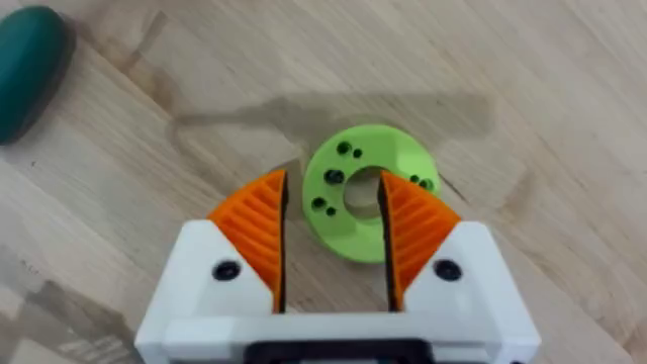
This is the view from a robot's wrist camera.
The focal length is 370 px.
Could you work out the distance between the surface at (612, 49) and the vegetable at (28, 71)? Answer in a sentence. The segment joining the surface at (612, 49) and the vegetable at (28, 71) has a length of 36.3 cm.
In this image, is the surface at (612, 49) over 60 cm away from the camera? nope
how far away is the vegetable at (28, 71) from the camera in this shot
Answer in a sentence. Relative to the camera, the vegetable at (28, 71) sits at a depth of 20.3 cm.
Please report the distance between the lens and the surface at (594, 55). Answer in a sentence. Looking through the camera, the surface at (594, 55) is about 25.1 cm away.
